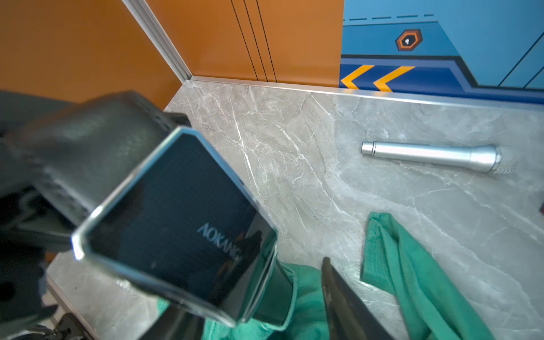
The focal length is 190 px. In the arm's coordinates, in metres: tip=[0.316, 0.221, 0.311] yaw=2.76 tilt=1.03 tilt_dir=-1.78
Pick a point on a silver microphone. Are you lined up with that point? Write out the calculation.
Silver microphone: at (488, 158)
Spot straight below the gripper: (311, 285)
Gap right in the image: about 0.319 m
Gap up in the image: about 0.175 m
Image right, in the arm's axes = (cos(yaw), sin(yaw)) = (cos(2.76), sin(2.76)) = (-0.928, 0.372)
Image up, in the arm's axes = (-sin(yaw), cos(yaw)) = (-0.372, -0.928)
Move = gap right * image right + gap up * image up = 0.319 * (-0.928, 0.372) + 0.175 * (-0.372, -0.928) = (-0.361, -0.044) m
Goal = tip + move = (0.316, 0.221) + (-0.361, -0.044) = (-0.045, 0.177) m
Length of the move = sqrt((-0.361)^2 + (-0.044)^2) = 0.364 m
Lined up (within 0.02 m)? 0.364 >= 0.02, so no
